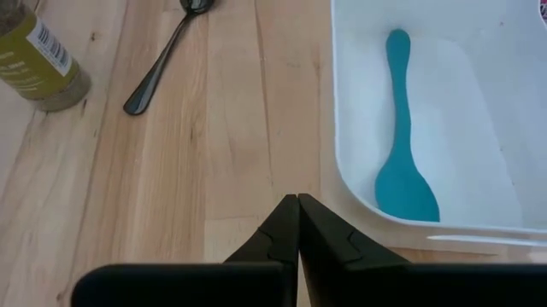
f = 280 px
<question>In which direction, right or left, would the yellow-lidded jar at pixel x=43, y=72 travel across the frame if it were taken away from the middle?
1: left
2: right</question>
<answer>1</answer>
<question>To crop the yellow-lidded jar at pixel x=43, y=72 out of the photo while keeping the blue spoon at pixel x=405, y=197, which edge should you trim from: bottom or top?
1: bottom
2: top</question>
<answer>2</answer>
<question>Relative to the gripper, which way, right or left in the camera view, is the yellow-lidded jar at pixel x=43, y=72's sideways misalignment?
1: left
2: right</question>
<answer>1</answer>
